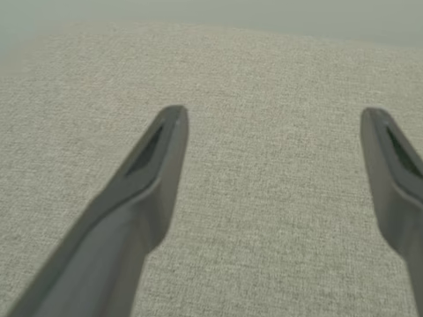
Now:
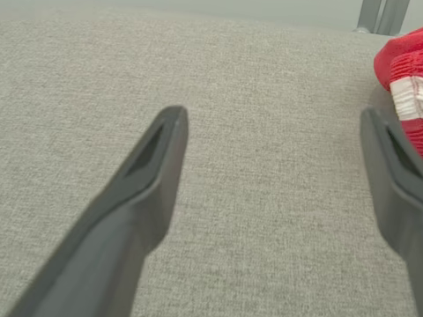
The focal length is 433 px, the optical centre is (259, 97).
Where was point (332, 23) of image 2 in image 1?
[404, 38]
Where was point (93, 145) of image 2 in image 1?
[198, 162]
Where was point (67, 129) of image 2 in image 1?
hidden
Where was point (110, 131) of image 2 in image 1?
[212, 148]
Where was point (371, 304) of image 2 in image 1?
out of view
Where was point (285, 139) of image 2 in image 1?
hidden
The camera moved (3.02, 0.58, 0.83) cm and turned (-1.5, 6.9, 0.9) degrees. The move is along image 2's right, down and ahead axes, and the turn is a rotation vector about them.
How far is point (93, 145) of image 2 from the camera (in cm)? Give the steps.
Match in image 1: (198, 162)
Lens distortion: small
Without the rotation = (198, 162) rotated by (1.5, -6.9, -0.9) degrees = (145, 153)
Parallax in x = 145 − 93 = 52 px
Pixels from centre = 145 − 259 = -114 px
Depth = (focal length × move right − pixels from centre × move ahead) ÷ parallax = (433 × 3.02 − (-114) × 0.83) ÷ 52 = (1307.66 − (-94.62)) ÷ 52 = 1402.28 ÷ 52 = 27.0 cm
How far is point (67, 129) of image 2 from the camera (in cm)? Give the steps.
Match in image 1: hidden, so can't triangulate
Depth by eye ≈ 28.0 cm
